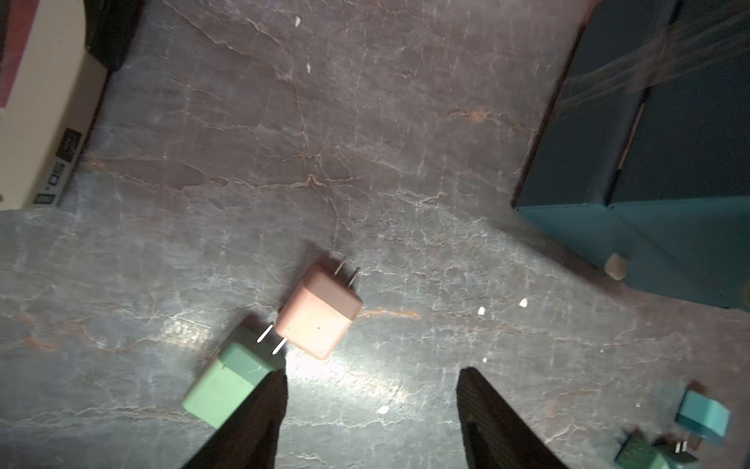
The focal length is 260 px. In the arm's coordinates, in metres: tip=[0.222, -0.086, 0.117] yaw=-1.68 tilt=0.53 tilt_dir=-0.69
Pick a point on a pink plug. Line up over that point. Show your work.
Pink plug: pixel (320, 316)
Going straight down, the gripper lands at: (334, 310)
Offset right in the image ≈ -0.009 m
Offset up in the image ≈ -0.004 m
Image right, in the arm's axes = (cos(yaw), sin(yaw)) = (cos(-1.68), sin(-1.68)) = (-0.109, -0.994)
Image up, in the arm's axes = (-sin(yaw), cos(yaw)) = (0.994, -0.109)
Move = offset right * image right + offset up * image up = -0.009 * (-0.109, -0.994) + (-0.004) * (0.994, -0.109) = (-0.003, 0.009) m
Goal = tip + move = (0.222, -0.086) + (-0.003, 0.009) = (0.219, -0.077) m
Distance to move = sqrt((-0.003)^2 + 0.009^2) = 0.009 m
Lined up already (within 0.02 m)? 0.009 < 0.02, so yes
